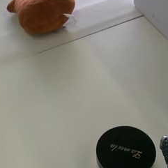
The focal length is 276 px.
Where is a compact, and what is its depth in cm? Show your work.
Pixel: (125, 152)
Edge pixels: (96, 154), (155, 154)
Apparent size = 155 - 96 = 59 px
Actual size ≈ 5.1 cm
Depth = focal length · actual size / apparent size = 276 · 5.1 / 59 = 23.9 cm
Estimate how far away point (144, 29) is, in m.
0.371
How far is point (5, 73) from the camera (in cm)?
37.0
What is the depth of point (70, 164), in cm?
27.3
